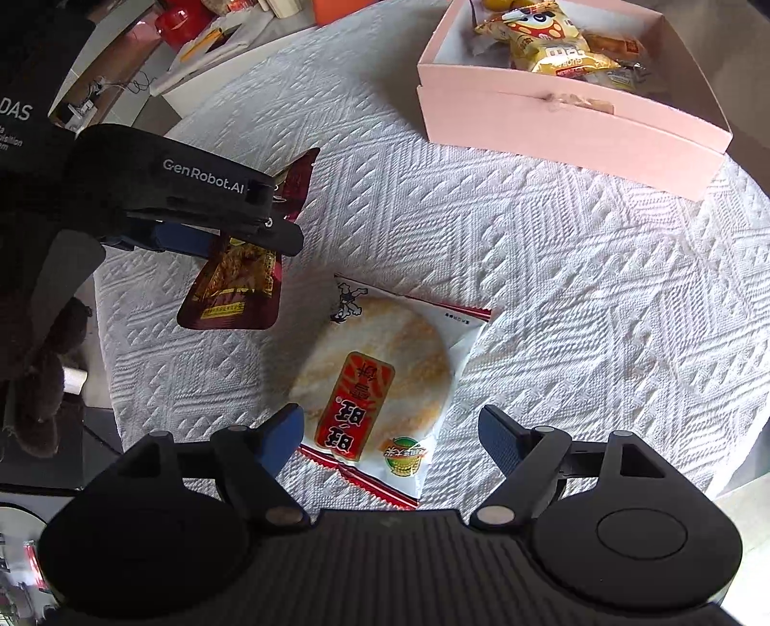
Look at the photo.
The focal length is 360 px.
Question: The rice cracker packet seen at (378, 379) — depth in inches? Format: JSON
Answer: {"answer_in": 7.0}

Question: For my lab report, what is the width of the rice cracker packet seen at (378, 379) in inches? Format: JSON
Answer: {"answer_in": 3.1}

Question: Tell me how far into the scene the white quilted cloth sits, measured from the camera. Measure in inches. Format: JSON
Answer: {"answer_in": 6.6}

